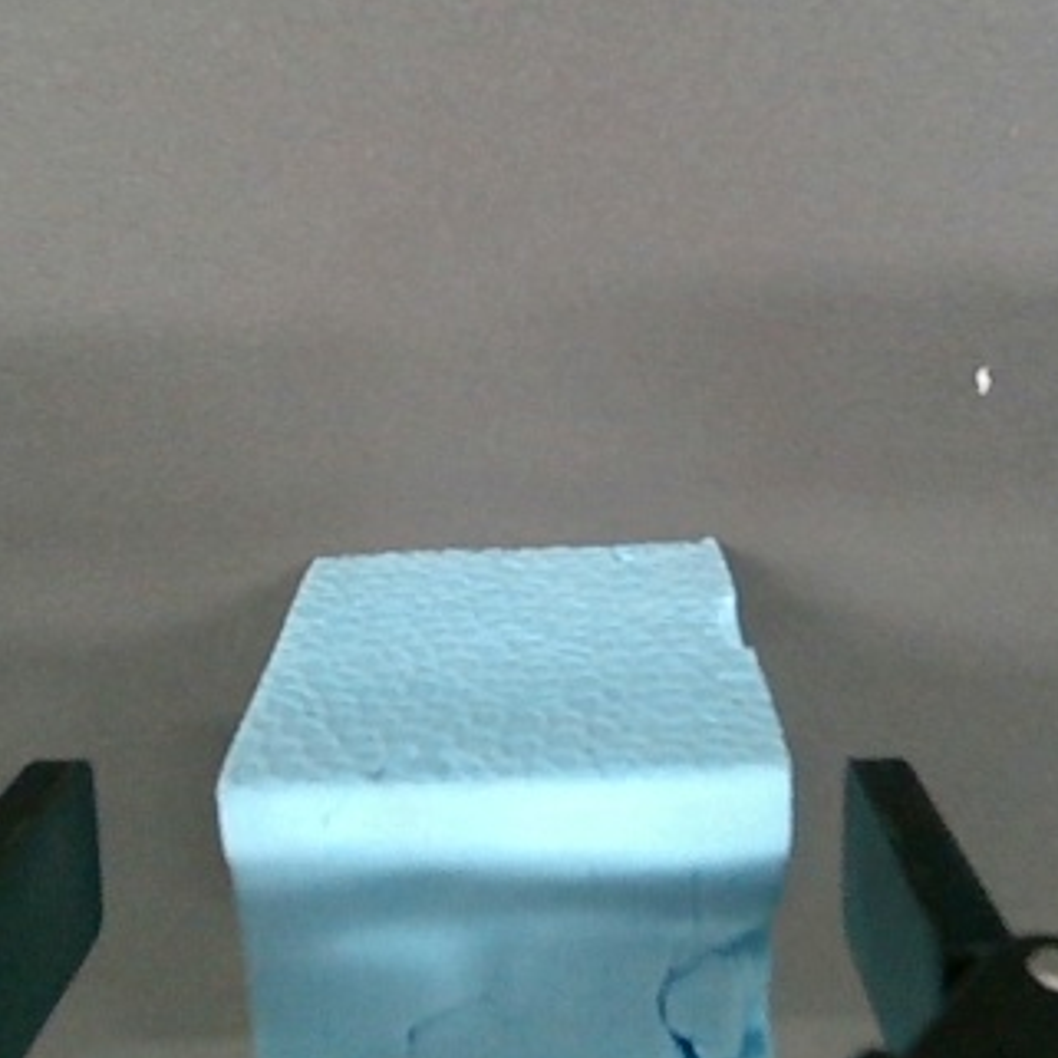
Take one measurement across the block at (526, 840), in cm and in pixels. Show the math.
True size ≈ 5.5 cm
Opposite edges: (225, 840), (789, 840)
Size in the image = 789 − 225 = 564 px
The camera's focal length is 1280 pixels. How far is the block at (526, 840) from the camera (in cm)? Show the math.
Distance from the camera = focal length × true size / size in the image = 1280 × 5.5 / 564 = 12.5 cm
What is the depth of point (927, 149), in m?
0.171
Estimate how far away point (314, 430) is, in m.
0.178
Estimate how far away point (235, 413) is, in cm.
17.7
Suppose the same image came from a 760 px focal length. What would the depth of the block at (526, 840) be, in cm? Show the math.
Distance from the camera = focal length × true size / size in the image = 760 × 5.5 / 564 = 7.4 cm
